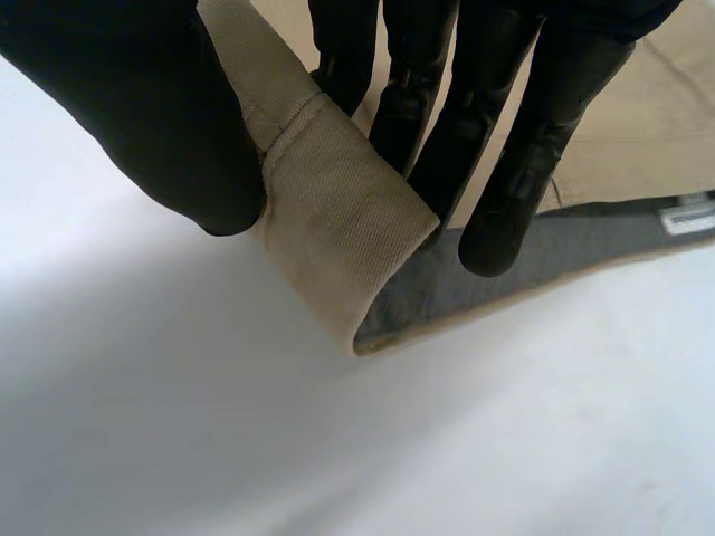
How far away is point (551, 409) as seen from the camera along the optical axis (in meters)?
0.195

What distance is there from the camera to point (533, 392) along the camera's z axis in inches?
7.65

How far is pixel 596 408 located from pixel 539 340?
4.2 centimetres

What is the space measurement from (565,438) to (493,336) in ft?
0.179

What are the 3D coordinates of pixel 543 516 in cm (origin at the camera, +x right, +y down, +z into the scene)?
(7.7, 10.2, 17.7)

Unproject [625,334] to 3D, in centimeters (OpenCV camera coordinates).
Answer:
(14.2, 3.7, 22.9)

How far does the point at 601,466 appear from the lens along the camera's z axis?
0.195 meters

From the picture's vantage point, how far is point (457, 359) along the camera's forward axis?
19.0cm

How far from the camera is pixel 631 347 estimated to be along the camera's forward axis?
22.7 cm

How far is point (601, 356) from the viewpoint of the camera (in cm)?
21.7

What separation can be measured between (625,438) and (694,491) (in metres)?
0.046

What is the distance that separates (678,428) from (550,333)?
87 millimetres

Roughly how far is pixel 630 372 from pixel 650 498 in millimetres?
57

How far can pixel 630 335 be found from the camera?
0.230 metres

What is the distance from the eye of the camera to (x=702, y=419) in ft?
0.752

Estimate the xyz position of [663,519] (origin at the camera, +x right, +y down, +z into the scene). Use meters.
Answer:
(0.140, 0.116, 0.198)

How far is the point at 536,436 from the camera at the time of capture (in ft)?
0.615

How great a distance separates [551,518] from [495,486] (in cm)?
3.2
